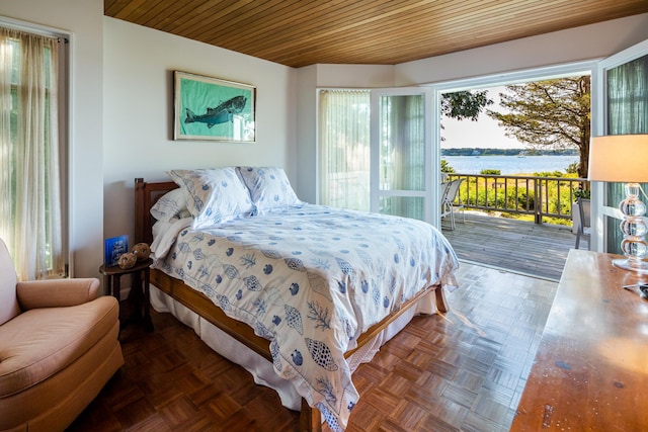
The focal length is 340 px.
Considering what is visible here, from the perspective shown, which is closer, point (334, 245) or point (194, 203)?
point (334, 245)

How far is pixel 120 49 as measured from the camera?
113 inches

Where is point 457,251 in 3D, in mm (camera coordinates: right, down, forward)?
(1874, 499, 4738)

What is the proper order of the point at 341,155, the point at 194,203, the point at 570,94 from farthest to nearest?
the point at 570,94, the point at 341,155, the point at 194,203

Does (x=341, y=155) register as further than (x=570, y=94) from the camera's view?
No

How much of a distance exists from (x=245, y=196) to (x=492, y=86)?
3.00 metres

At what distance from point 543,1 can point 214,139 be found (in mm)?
3103

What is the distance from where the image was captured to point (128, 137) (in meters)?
2.96

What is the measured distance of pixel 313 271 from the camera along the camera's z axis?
5.40ft

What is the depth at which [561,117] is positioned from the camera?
6.73 metres

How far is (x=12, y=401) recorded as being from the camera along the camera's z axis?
4.19 ft

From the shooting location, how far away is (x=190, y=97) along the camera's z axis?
331 cm

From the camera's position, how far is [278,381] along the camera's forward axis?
1.78 meters

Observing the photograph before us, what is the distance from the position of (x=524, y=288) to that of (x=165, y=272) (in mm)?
3300

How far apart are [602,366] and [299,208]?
2687 mm

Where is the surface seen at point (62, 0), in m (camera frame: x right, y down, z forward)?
(-1.82, -1.50, 2.35)

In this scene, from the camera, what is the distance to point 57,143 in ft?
7.88

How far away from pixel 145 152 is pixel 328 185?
214 cm

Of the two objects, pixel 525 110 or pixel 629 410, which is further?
pixel 525 110

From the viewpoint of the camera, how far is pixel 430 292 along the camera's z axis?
2.74 metres

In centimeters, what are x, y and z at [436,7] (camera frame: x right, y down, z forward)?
(89, -164, 265)

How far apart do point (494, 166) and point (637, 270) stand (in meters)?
6.81

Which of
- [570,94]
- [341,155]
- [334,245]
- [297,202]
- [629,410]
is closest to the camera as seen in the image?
[629,410]
